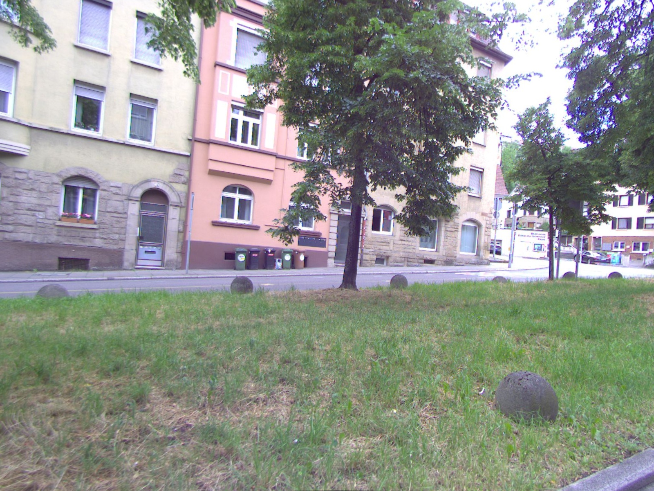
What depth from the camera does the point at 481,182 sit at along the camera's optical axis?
25591 millimetres

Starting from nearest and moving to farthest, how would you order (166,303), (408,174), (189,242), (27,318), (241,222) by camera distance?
(27,318) < (166,303) < (408,174) < (189,242) < (241,222)

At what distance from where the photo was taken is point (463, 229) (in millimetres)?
25993

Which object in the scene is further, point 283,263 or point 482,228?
point 482,228

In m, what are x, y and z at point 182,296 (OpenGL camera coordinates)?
(-2.54, -0.85, -7.17)

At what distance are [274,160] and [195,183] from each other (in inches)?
146

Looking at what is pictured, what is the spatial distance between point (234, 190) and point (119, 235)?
16.3 ft

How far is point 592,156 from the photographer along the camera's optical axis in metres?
12.6

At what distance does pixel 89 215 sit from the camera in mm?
15540

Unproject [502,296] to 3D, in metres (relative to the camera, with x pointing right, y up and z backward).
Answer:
(3.89, -1.09, -8.78)

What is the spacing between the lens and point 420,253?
23.3 m

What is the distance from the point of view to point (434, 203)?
29.2ft

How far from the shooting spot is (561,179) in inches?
537

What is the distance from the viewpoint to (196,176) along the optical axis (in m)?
17.3

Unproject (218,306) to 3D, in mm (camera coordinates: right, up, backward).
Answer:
(-1628, -882, -6123)

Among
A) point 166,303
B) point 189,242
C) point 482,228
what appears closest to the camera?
point 166,303

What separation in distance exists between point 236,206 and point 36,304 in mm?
13090

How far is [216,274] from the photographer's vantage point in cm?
1533

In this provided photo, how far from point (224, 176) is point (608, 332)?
1540 centimetres

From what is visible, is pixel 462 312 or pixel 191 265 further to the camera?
pixel 191 265

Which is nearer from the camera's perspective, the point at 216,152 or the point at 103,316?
the point at 103,316

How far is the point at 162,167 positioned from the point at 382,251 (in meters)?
11.7

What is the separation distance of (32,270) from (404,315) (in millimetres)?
13820
